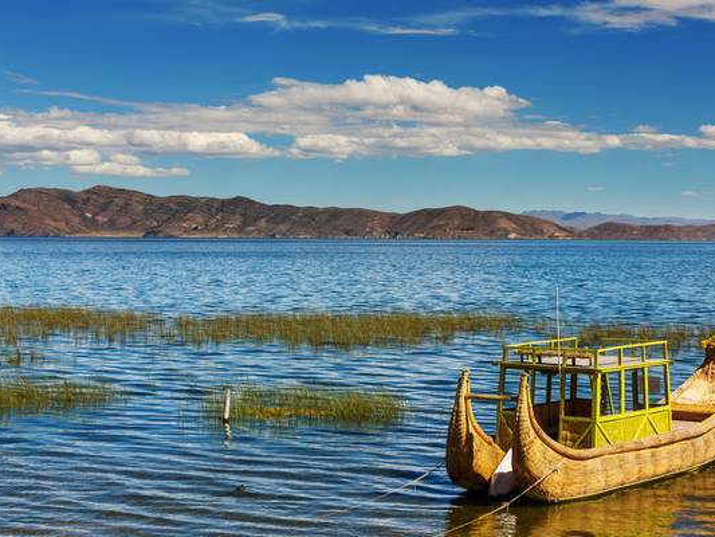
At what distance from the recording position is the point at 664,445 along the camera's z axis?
24.1m

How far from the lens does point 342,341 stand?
50.8 m

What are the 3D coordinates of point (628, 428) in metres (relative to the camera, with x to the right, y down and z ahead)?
(6.41, 3.79, 23.94)

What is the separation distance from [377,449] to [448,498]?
467 centimetres

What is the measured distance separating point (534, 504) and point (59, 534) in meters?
9.82

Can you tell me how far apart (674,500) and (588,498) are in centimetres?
219

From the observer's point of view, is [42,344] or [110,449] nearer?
[110,449]

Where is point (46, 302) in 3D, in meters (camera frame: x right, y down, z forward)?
(-23.10, 2.54, 75.86)

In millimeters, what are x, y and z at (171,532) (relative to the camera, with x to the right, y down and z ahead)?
(-3690, 5218, 20178)

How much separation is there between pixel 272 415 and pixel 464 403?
10.3 m

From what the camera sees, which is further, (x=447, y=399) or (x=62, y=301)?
(x=62, y=301)

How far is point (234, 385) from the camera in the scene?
1429 inches

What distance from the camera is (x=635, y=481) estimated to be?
2333 centimetres

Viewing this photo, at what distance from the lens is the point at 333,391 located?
116 ft

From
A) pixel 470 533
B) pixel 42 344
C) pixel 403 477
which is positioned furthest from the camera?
pixel 42 344

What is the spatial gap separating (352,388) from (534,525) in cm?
1574

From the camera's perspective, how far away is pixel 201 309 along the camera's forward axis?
233 feet

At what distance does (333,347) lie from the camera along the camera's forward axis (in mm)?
48997

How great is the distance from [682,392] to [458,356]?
17.4 metres

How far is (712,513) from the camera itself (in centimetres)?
2201

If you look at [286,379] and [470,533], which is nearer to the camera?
[470,533]

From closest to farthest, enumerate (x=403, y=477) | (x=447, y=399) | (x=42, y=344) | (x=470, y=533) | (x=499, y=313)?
1. (x=470, y=533)
2. (x=403, y=477)
3. (x=447, y=399)
4. (x=42, y=344)
5. (x=499, y=313)

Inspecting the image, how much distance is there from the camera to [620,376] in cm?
2355
